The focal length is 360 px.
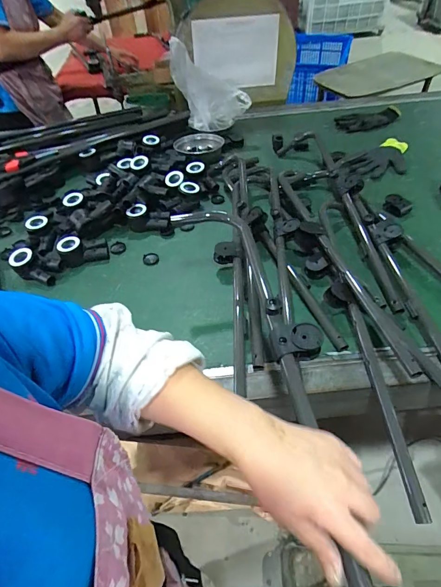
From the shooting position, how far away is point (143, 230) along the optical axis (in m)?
0.862

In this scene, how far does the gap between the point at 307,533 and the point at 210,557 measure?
1.050m

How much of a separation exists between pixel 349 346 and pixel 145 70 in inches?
55.81

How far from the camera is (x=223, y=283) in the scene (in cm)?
73.6

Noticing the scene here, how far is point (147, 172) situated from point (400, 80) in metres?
2.026

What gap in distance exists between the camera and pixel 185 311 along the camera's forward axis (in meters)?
0.718

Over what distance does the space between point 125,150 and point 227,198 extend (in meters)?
0.356

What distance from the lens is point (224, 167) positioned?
0.972m

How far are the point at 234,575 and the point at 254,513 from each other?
0.586 ft

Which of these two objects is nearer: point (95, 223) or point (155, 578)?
point (155, 578)

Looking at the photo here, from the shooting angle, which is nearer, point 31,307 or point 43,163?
point 31,307

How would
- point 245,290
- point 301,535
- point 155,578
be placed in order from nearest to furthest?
1. point 155,578
2. point 301,535
3. point 245,290

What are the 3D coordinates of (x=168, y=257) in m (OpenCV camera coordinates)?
(-0.119, -0.083, 0.814)

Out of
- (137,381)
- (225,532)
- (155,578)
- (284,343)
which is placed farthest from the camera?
(225,532)

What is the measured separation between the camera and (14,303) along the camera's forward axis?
29.7 cm

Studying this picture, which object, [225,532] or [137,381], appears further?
[225,532]

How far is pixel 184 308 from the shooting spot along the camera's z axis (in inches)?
28.38

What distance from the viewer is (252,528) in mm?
1134

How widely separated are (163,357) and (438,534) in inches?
56.22

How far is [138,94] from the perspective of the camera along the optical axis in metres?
1.406

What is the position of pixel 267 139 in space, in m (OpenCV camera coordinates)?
(0.141, -0.461, 1.071)

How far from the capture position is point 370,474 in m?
1.270

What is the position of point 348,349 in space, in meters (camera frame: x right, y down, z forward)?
(0.221, 0.096, 0.615)
